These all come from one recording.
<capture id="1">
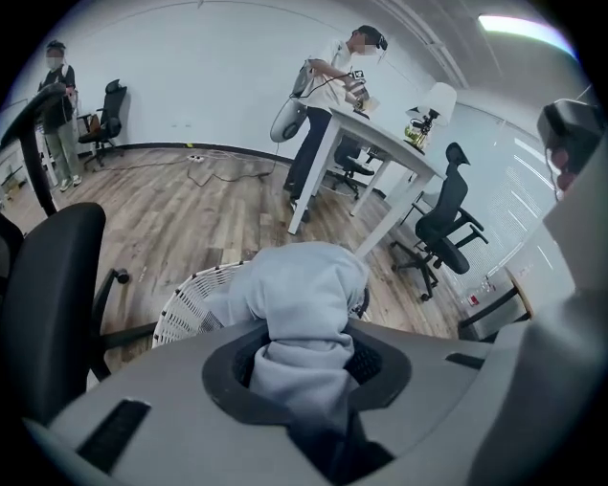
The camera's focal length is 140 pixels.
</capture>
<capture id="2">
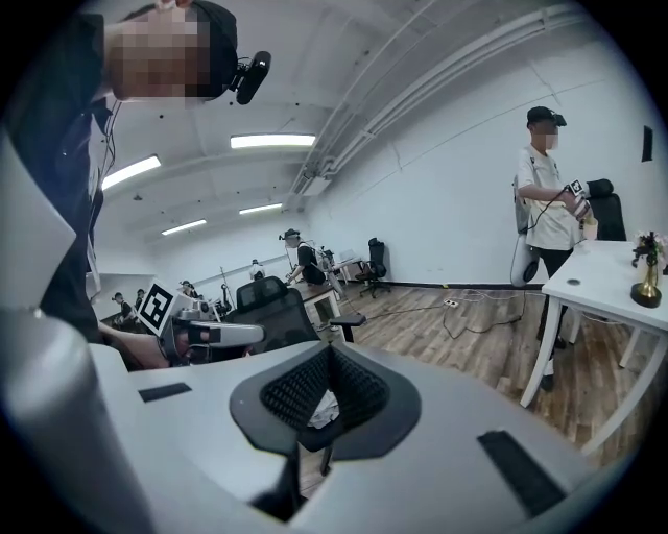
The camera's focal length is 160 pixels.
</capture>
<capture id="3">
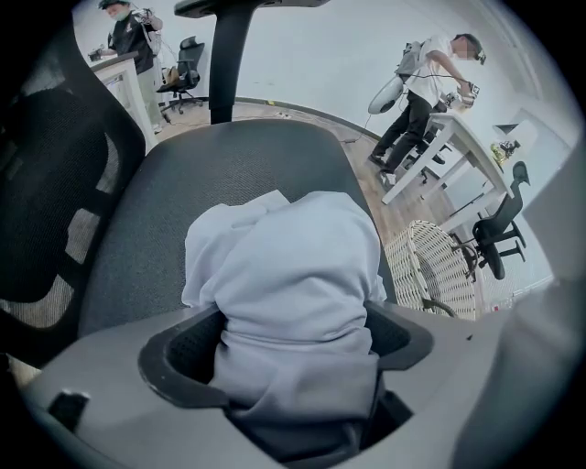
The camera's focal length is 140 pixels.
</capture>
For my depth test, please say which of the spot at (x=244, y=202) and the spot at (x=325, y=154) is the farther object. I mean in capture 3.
spot at (x=325, y=154)

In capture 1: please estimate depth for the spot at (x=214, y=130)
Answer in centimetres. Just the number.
150.2

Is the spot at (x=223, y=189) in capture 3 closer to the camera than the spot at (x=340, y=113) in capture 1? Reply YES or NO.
YES

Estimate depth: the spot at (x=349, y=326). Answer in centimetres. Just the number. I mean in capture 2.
84.7

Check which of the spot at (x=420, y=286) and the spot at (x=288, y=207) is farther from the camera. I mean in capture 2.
spot at (x=288, y=207)

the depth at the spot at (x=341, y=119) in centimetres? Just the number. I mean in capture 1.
49.4

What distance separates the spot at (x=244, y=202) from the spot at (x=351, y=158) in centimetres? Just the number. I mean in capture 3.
139.6

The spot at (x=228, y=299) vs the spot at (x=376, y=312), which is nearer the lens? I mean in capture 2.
spot at (x=376, y=312)

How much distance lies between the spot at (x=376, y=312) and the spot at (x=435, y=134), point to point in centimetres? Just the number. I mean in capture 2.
280.2

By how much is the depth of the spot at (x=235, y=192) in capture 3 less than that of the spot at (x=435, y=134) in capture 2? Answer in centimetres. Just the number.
148.1

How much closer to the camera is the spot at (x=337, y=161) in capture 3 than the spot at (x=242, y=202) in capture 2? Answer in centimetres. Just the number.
397.6

